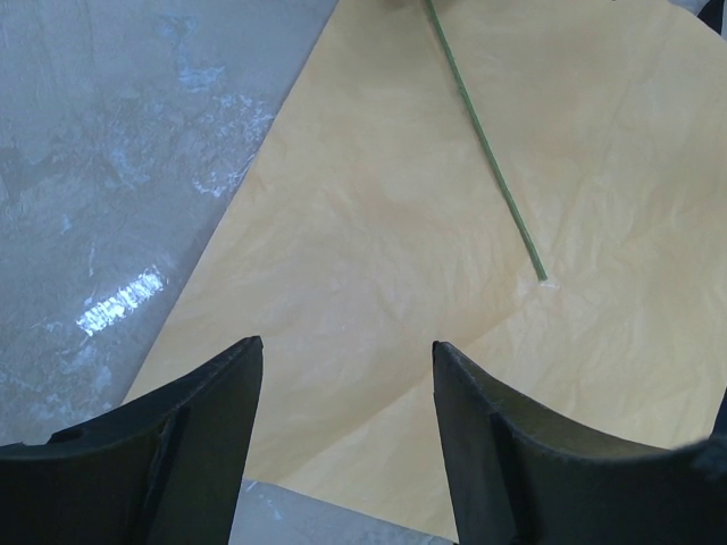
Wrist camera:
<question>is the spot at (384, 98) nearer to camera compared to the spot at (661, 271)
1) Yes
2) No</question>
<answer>1) Yes</answer>
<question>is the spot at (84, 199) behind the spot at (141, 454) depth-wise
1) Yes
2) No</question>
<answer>1) Yes</answer>
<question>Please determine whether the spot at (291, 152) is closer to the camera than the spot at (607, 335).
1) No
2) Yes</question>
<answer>2) Yes</answer>
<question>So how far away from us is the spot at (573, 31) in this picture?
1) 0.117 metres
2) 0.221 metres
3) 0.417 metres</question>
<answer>3) 0.417 metres</answer>
